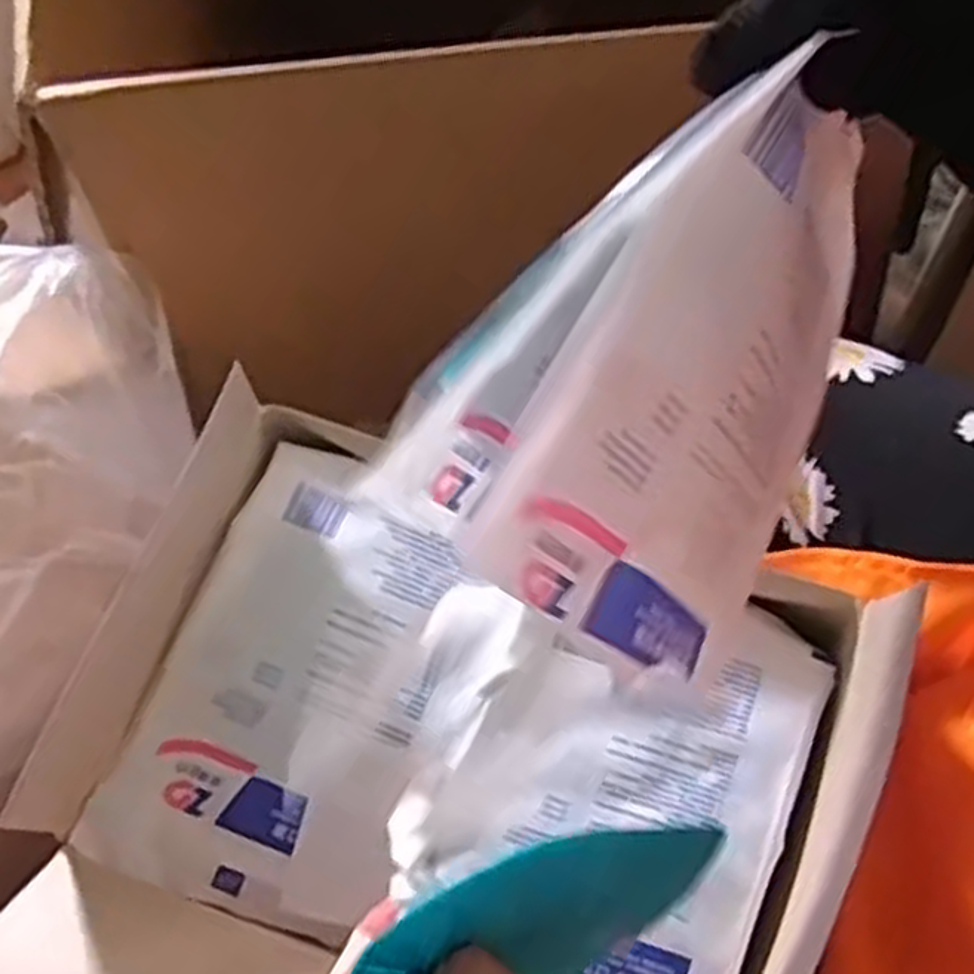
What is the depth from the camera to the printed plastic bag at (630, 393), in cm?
30.0
